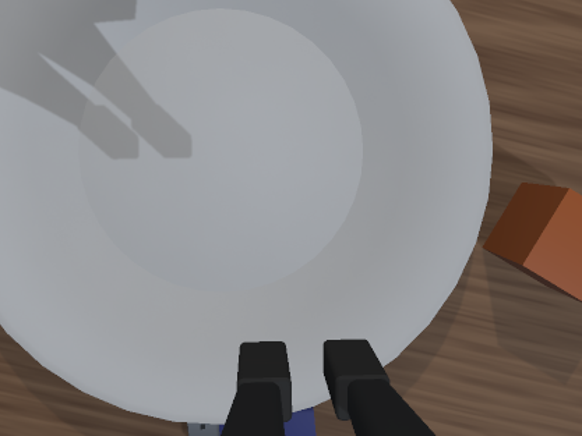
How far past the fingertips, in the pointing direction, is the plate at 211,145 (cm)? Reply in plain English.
The approach-axis offset between the TCP and the plate at 211,145 is 8.1 centimeters.
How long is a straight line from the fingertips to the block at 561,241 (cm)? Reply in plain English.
Measured from the fingertips, the block at 561,241 is 10.7 centimeters away.
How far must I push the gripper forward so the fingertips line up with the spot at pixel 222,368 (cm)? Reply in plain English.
Counting only the direction the gripper points, the spot at pixel 222,368 is ahead of the jaw tips by 6.8 centimeters.
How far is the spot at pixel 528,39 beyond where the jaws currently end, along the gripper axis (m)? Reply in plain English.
Along the tool axis, the spot at pixel 528,39 sits beyond the tool tip by 0.086 meters.
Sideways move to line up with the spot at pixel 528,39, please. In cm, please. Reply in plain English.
Measured left/right from the fingertips, the spot at pixel 528,39 sits 9.5 centimeters right.
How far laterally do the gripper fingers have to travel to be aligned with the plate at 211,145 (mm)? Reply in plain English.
For the fingers to line up with the plate at 211,145, the hand should shift 27 millimeters left.
